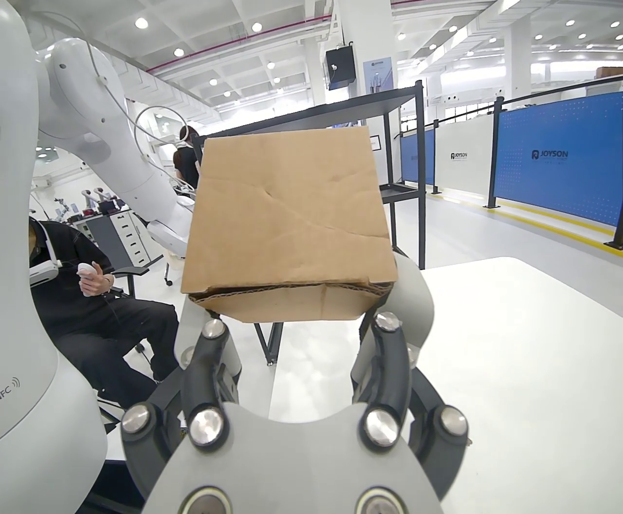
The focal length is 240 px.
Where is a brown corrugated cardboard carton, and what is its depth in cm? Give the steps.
Location: (287, 213)
Edge pixels: (190, 231), (386, 222)
Size in the image = sqrt((386 - 190)**2 + (231 - 222)**2) = 196 px
Actual size ~ 7.7 cm
Distance from the camera = focal length * actual size / size in the image = 240 * 7.7 / 196 = 9.4 cm
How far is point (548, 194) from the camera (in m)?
1.90
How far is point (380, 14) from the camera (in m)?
3.03
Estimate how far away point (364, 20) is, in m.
3.07
